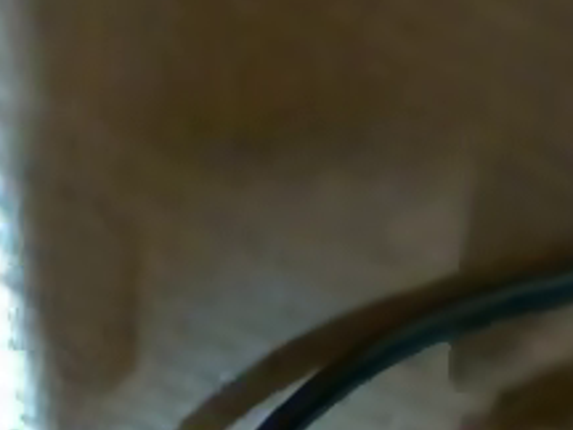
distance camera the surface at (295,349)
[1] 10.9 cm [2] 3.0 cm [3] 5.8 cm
[1] 10.9 cm
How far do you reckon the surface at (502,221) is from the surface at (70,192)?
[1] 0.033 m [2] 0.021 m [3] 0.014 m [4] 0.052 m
[4] 0.052 m
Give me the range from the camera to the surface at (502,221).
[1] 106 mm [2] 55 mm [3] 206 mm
[1] 106 mm
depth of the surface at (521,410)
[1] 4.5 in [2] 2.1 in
[1] 4.5 in
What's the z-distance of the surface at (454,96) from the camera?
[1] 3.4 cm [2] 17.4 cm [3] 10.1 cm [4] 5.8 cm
[3] 10.1 cm
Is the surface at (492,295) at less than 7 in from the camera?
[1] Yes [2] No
[1] Yes
